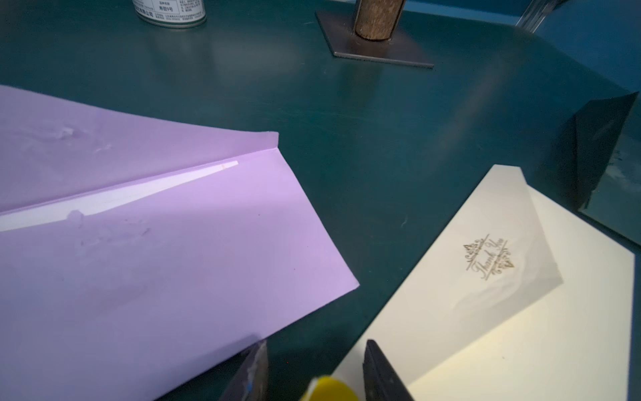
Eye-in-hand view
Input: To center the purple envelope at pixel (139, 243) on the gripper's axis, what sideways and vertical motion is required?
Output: 0.088 m to the left, 0.026 m up
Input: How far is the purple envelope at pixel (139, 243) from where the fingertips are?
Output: 0.097 m
